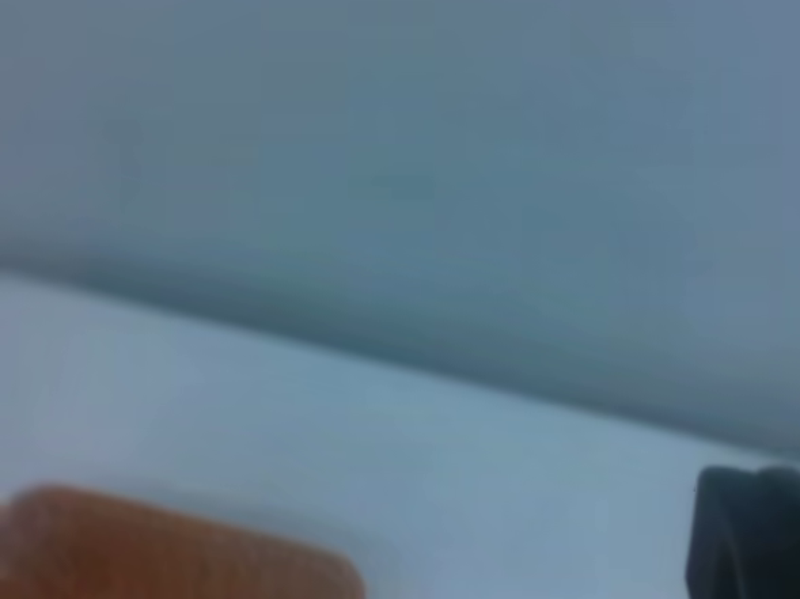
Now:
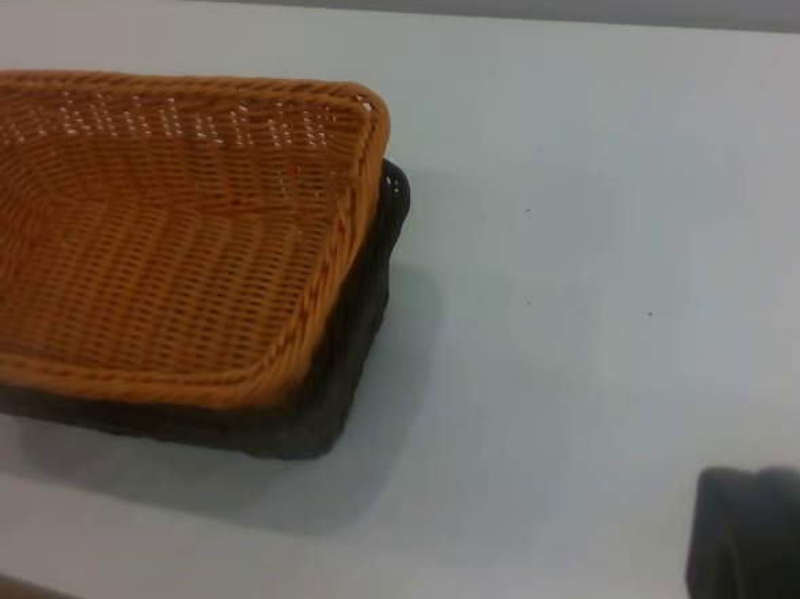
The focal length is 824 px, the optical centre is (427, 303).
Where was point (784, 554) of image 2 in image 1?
on the gripper
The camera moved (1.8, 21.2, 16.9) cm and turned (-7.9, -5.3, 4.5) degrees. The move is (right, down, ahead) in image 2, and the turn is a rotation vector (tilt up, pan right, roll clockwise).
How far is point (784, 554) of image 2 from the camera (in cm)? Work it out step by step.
Same point in image 1: it moves with the camera, so can't triangulate
Depth by eye: about 9.7 cm
